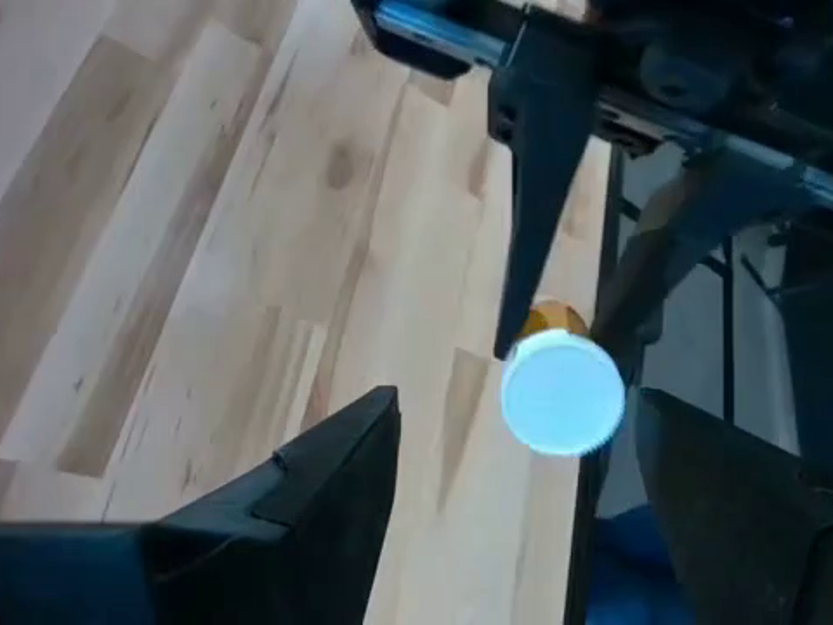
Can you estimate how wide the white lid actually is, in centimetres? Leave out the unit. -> 2.9
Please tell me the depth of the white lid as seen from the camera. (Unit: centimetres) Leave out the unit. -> 13.3
